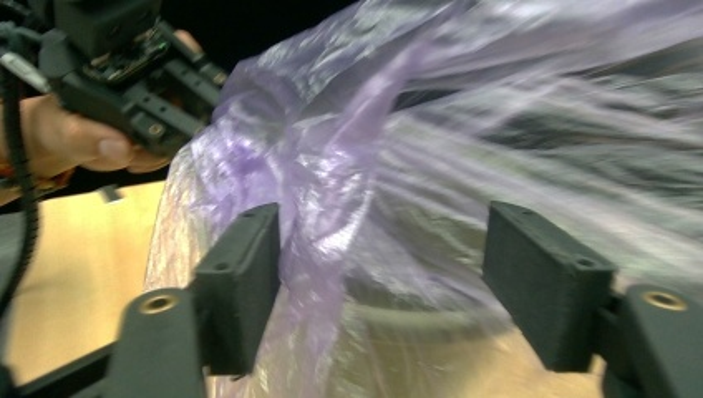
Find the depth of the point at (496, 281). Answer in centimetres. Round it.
10
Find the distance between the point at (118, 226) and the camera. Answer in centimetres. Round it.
47
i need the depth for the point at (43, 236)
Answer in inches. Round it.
17
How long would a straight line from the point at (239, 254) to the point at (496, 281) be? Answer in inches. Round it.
3
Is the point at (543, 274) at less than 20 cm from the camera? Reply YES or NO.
YES
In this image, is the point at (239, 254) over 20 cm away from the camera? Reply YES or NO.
NO
